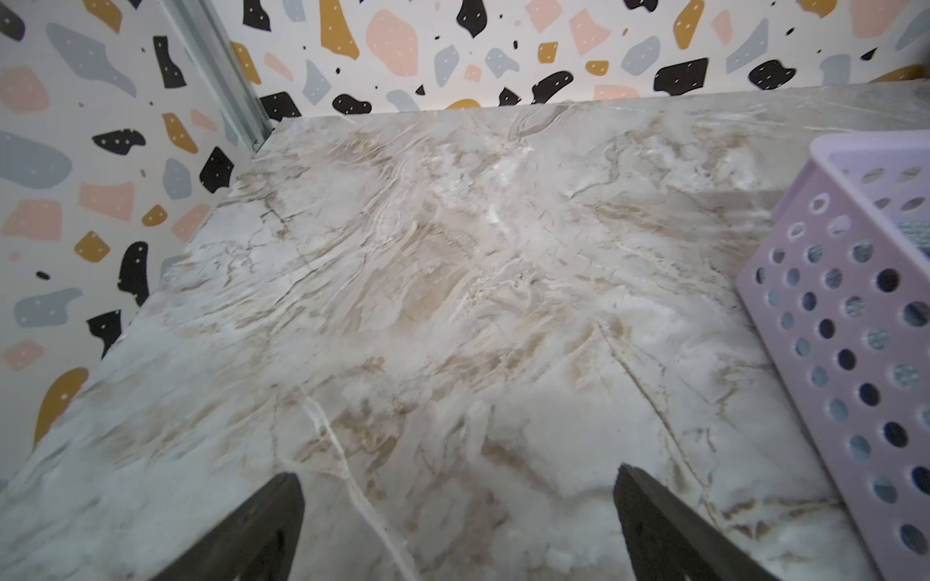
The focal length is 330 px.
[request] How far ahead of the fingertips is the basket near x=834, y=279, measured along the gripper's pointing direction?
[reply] 6.8 centimeters
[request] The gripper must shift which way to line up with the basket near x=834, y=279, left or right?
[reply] Right
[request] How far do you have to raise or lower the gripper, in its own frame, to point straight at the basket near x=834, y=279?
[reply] Up: 3.0 centimeters
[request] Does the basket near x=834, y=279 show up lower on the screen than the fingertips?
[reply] No
